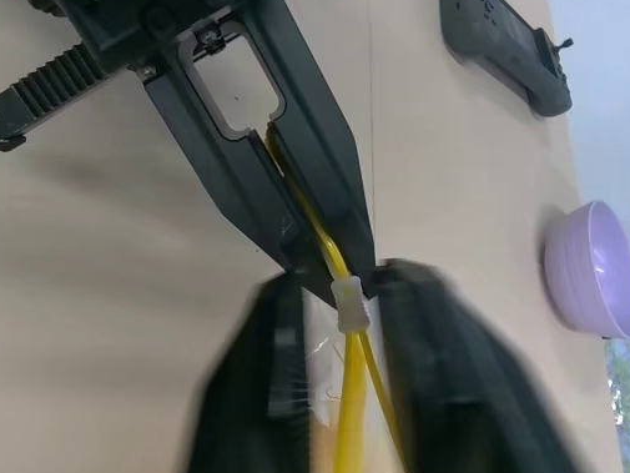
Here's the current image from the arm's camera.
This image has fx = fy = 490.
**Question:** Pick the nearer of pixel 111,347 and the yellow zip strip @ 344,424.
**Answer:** The yellow zip strip @ 344,424

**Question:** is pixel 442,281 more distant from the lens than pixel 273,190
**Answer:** No

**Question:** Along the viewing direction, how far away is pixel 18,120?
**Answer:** About 0.113 m

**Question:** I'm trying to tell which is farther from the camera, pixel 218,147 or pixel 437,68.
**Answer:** Pixel 437,68

